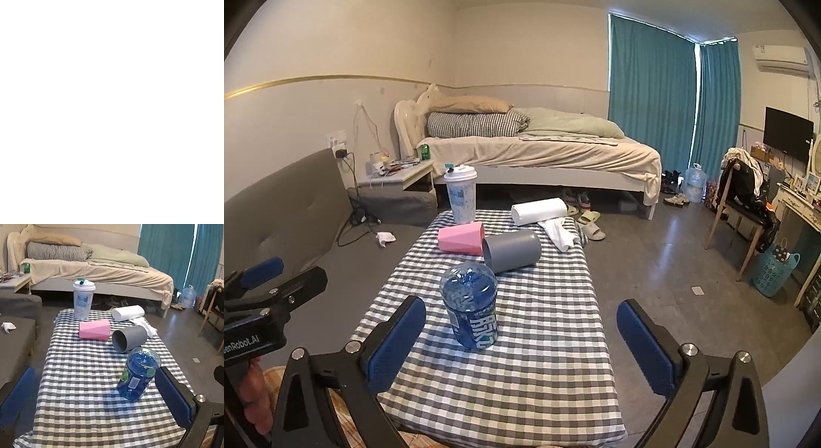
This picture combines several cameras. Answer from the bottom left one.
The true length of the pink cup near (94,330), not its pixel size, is 98 millimetres.
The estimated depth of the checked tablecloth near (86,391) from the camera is 305 millimetres.
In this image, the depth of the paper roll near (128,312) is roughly 612 millimetres.
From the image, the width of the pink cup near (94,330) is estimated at 63 millimetres.
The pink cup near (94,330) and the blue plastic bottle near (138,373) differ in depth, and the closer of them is the blue plastic bottle.
